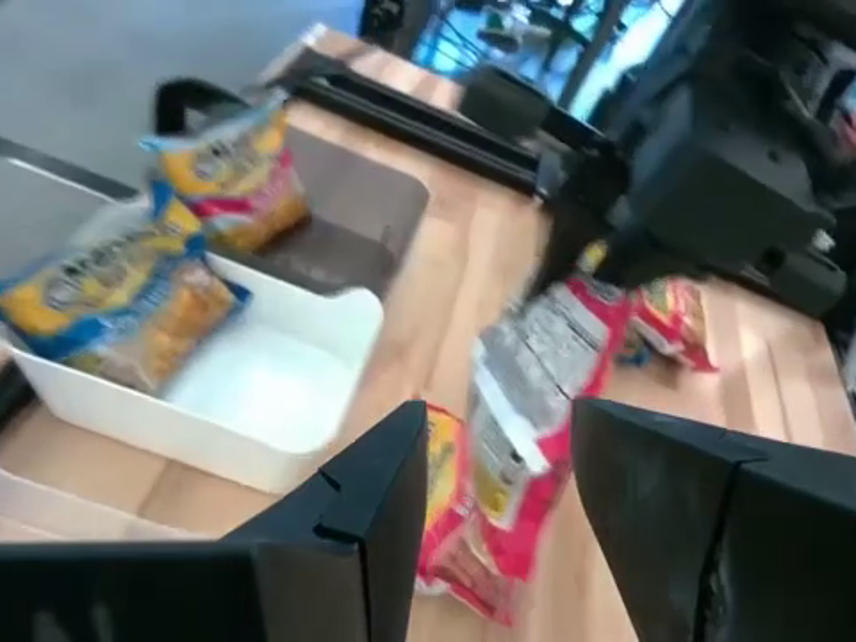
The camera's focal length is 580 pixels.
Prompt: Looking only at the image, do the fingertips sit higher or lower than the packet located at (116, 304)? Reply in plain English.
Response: The fingertips are lower in the image.

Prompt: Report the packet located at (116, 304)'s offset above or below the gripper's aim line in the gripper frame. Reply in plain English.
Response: For the arm to point straight at the packet located at (116, 304), its up/down shift in the gripper's own frame is 5.1cm down.

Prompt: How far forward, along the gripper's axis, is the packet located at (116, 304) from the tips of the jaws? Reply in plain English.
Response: The forward distance from the fingertips along the gripper's pointing direction to the packet located at (116, 304) is 23.7cm.

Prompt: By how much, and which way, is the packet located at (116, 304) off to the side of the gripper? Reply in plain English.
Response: The left/right gap between the gripper fingers and the packet located at (116, 304) measures 21.3cm left.

